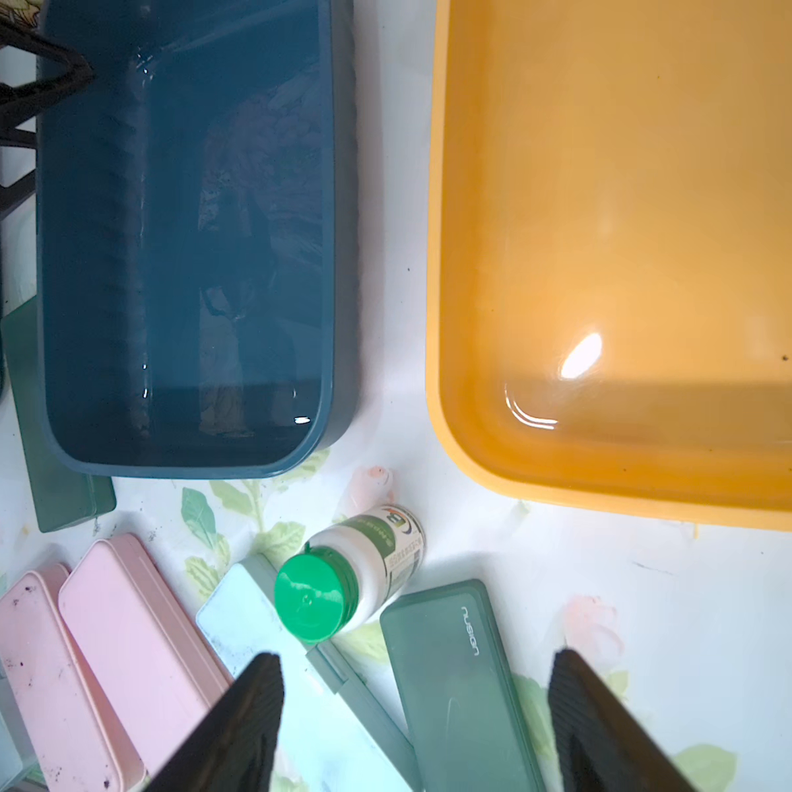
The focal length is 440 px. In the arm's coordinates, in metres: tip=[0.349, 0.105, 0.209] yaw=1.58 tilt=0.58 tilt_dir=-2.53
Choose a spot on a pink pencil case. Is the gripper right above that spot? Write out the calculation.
Pink pencil case: pixel (164, 678)
Going straight down, the gripper lands at: (525, 502)
Error right in the picture ≈ -0.271 m
Error up in the picture ≈ -0.140 m
Picture right, in the arm's axes = (cos(yaw), sin(yaw)) = (cos(1.58), sin(1.58)) = (-0.009, 1.000)
Picture up, in the arm's axes = (-sin(yaw), cos(yaw)) = (-1.000, -0.009)
Move = error right · picture right + error up · picture up = -0.271 · (-0.009, 1.000) + (-0.140) · (-1.000, -0.009) = (0.142, -0.270) m
Target = tip + move = (0.349, 0.105) + (0.142, -0.270) = (0.491, -0.165) m
Length of the move = √(0.142² + (-0.270)²) = 0.305 m
Lined up (within 0.02 m)? 0.305 ≥ 0.02, so no
